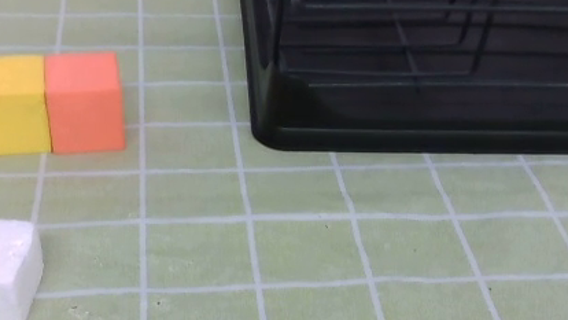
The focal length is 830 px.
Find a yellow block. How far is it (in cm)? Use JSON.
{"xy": [6, 84], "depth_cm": 40.4}
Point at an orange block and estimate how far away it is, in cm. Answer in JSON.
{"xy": [81, 83], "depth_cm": 40.7}
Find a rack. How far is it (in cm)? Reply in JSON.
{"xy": [548, 50], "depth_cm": 47.2}
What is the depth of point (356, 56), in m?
0.455
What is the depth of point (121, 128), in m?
0.421
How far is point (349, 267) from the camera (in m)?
0.369
